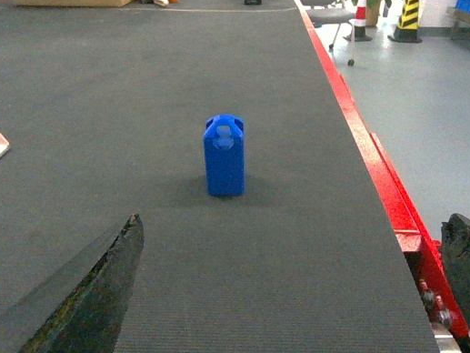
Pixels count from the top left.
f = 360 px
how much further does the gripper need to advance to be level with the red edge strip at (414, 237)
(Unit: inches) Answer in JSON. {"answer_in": 8.5}
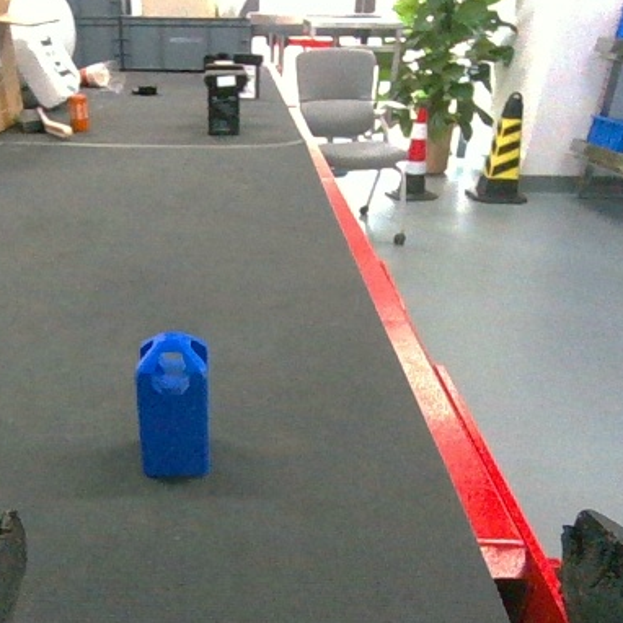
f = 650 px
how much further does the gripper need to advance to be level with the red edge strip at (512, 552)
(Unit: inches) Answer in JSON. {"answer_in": 8.5}
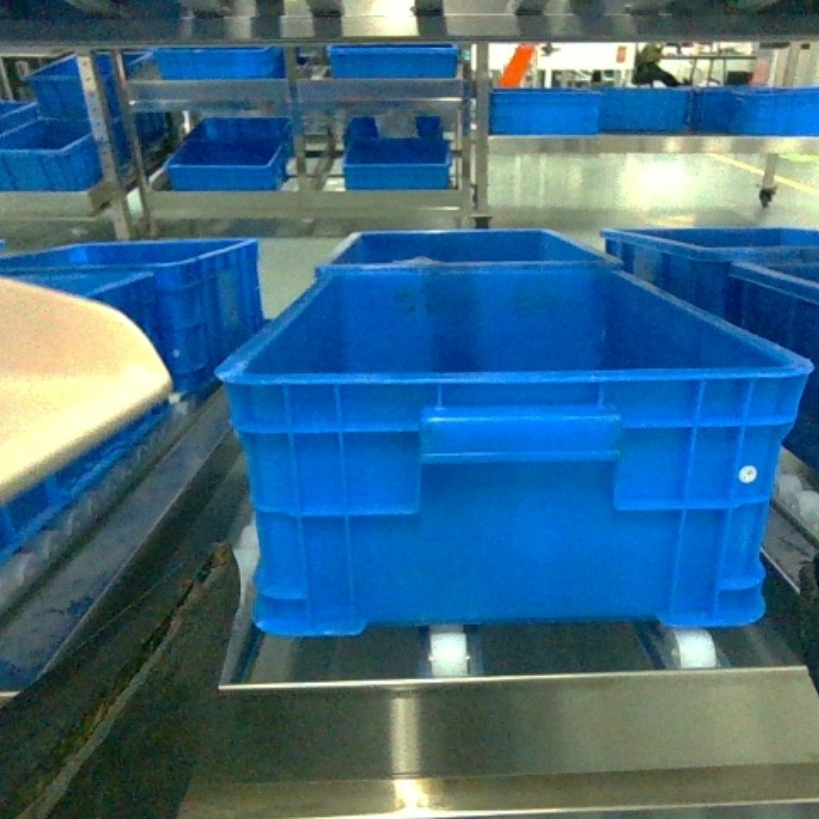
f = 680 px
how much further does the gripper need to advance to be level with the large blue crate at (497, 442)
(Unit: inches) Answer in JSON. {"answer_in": 8.6}
